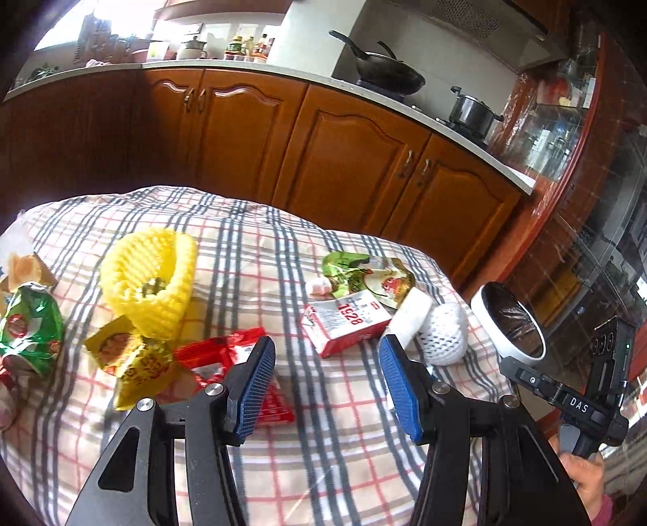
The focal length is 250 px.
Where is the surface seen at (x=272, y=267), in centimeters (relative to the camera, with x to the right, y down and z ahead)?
(-6.5, -1.1, 29.0)

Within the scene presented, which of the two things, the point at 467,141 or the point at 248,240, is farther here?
the point at 467,141

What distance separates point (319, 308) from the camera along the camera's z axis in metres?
0.217

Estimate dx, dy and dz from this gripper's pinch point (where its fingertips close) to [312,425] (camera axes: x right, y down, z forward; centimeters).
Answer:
(-1.2, 7.8, 3.8)

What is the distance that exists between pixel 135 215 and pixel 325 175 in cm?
66.3

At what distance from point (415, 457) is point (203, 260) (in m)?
0.290

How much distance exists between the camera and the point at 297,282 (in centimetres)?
28.5

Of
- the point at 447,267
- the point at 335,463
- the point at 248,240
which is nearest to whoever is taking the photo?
the point at 335,463

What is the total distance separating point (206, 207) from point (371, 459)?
1.549 ft

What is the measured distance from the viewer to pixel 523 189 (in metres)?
0.659

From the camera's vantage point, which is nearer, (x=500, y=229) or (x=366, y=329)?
(x=366, y=329)

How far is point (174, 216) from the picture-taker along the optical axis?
293 mm

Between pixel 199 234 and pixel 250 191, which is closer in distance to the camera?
pixel 199 234

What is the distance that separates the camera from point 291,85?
63.9 cm

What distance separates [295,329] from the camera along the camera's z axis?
9.21 inches

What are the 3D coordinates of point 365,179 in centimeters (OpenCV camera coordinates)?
(12.4, -32.5, 80.4)

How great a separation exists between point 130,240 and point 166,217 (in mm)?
141

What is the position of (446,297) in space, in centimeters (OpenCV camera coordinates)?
(18.6, 3.3, 36.9)

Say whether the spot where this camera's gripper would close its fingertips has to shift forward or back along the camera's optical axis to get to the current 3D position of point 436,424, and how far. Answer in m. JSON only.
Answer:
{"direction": "back", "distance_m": 0.070}

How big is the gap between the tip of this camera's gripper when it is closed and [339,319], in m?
0.084

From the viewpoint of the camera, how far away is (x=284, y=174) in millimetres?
837

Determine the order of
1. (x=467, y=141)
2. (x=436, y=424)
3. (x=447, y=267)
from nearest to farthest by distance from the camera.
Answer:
(x=436, y=424) < (x=467, y=141) < (x=447, y=267)

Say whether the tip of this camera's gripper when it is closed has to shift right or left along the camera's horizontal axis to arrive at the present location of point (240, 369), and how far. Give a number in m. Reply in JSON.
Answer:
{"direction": "left", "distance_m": 0.033}

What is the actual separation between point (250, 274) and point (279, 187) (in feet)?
2.246

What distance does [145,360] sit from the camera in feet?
0.392

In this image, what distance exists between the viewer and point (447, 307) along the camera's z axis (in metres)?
0.246

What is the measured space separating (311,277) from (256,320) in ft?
0.314
